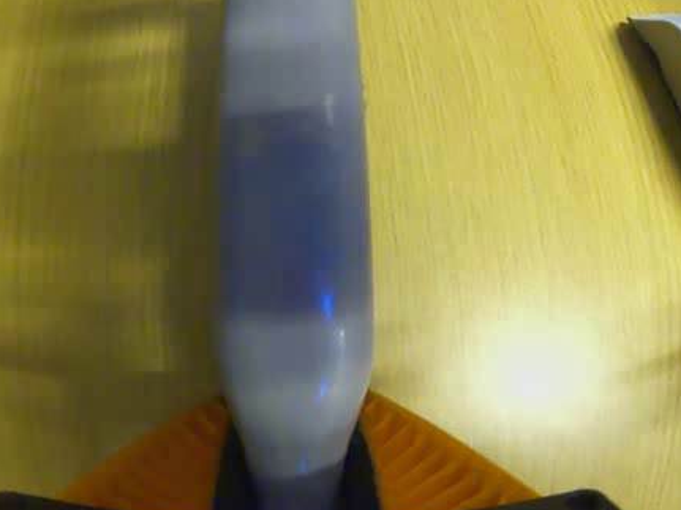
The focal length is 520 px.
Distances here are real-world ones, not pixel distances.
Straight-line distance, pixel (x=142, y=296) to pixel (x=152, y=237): 2.2 centimeters.
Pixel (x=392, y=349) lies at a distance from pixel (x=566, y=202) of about 8.2 centimeters.
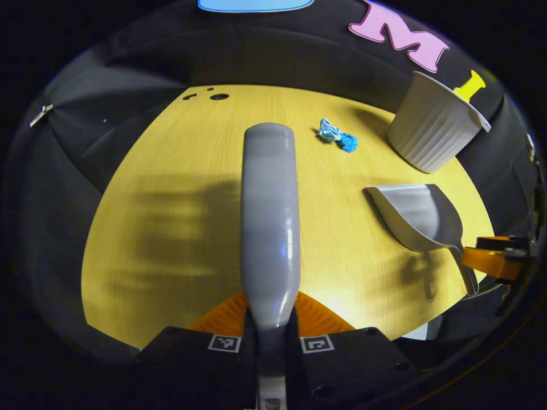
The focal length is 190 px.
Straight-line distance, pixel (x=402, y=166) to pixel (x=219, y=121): 43.6 centimeters.
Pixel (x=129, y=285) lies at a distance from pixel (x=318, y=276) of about 24.2 centimeters.
